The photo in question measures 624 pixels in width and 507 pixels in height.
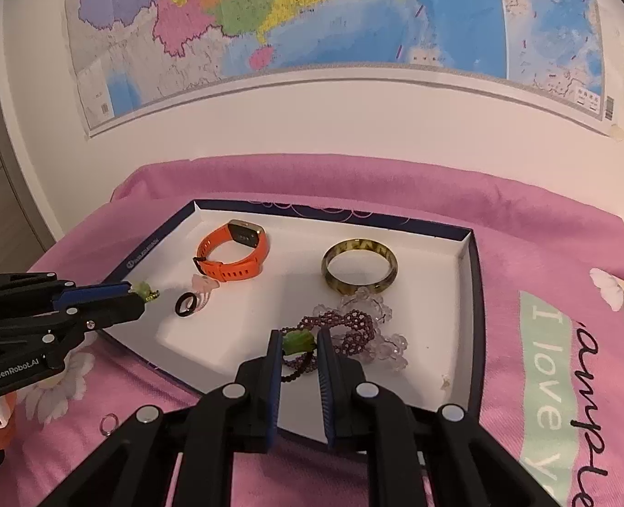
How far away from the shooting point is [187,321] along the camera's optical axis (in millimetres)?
202

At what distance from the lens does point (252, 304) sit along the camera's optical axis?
0.21 metres

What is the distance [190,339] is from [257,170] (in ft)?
0.80

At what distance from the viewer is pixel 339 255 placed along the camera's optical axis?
243 millimetres

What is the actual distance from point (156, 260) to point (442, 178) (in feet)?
1.05

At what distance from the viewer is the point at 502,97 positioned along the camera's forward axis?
21.0cm

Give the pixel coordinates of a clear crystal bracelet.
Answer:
(380,344)

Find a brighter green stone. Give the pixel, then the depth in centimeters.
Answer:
(298, 340), 12.2 centimeters

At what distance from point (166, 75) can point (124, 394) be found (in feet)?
1.41

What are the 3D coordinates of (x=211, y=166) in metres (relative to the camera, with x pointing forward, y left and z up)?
(0.384, 0.147, 0.131)

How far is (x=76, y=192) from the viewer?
658mm

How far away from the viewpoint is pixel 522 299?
0.573ft

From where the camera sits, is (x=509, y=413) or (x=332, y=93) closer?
(x=509, y=413)

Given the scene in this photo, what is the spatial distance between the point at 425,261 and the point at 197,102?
0.37m

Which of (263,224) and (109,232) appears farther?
(109,232)

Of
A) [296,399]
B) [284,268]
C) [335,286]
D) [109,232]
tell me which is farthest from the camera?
[109,232]

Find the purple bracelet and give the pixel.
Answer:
(341,328)

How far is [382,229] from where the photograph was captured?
0.24m

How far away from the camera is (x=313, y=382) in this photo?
0.516 feet

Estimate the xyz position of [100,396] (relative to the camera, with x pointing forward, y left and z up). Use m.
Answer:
(0.147, 0.161, -0.108)
